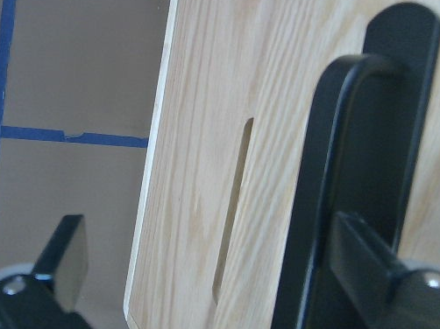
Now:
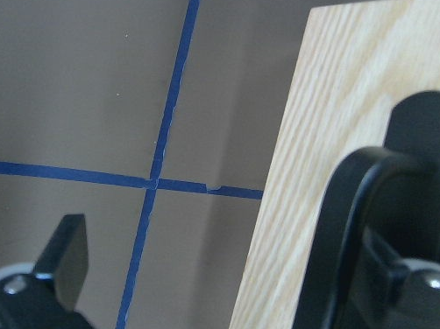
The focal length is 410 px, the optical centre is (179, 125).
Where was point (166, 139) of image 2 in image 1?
[4, 80]
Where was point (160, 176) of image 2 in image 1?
[3, 123]
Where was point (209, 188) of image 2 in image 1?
[67, 136]
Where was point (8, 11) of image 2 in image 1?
out of view
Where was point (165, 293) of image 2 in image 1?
[27, 256]
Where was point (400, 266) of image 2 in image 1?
on the gripper
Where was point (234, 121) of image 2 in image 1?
[90, 58]
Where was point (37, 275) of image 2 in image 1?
on the gripper
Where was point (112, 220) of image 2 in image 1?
out of view
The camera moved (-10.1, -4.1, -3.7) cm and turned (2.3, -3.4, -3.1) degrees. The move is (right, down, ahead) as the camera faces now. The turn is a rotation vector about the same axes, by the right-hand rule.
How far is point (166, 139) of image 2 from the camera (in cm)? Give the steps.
Same point in image 1: (4, 80)
Lens distortion: small
Corrected for the turn = (4, 80) rotated by (-2.3, 3.4, 3.1) degrees = (35, 89)
Parallax in x = 35 − 166 = -131 px
Pixels from centre = 35 − 179 = -144 px
Depth = (focal length × move right − pixels from centre × move ahead) / parallax = (410 × (-10.1) − (-144) × (-3.7)) / (-131) = (-4141 − 532.8) / (-131) = -4673.8 / (-131) = 35.7 cm
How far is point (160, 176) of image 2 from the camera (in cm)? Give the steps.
Same point in image 1: (3, 123)
Lens distortion: small
Corrected for the turn = (3, 123) rotated by (-2.3, 3.4, 3.1) degrees = (31, 131)
Parallax in x = 31 − 160 = -129 px
Pixels from centre = 31 − 179 = -148 px
Depth = (focal length × move right − pixels from centre × move ahead) / parallax = (410 × (-10.1) − (-148) × (-3.7)) / (-129) = (-4141 − 547.6) / (-129) = -4688.6 / (-129) = 36.3 cm
